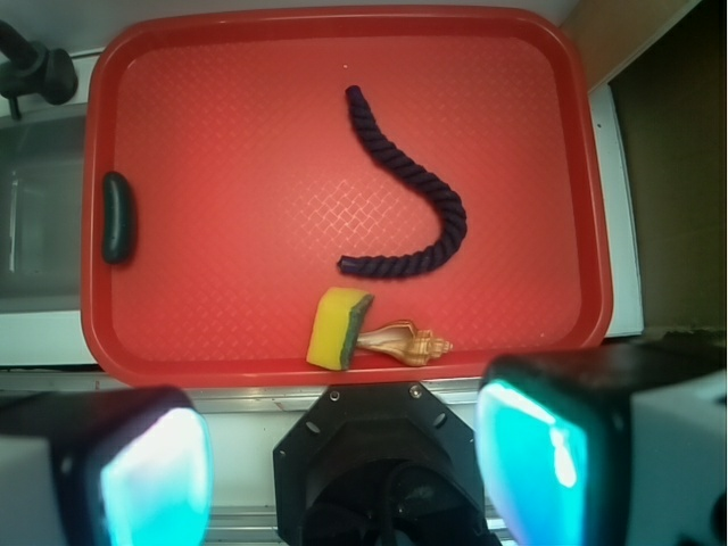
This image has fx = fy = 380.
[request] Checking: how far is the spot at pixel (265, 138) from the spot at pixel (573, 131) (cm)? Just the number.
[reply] 25.7
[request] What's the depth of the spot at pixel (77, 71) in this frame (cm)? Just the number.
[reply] 30.8
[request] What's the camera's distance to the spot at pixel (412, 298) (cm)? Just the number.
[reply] 29.3
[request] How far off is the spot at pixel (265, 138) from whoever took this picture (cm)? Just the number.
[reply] 30.2
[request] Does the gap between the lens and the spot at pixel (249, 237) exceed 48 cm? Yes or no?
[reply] No
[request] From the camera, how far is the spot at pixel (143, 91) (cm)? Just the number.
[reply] 30.3
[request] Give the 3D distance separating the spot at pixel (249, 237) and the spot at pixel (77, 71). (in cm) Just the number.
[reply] 22.3
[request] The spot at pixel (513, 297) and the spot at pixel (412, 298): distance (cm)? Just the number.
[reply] 8.1
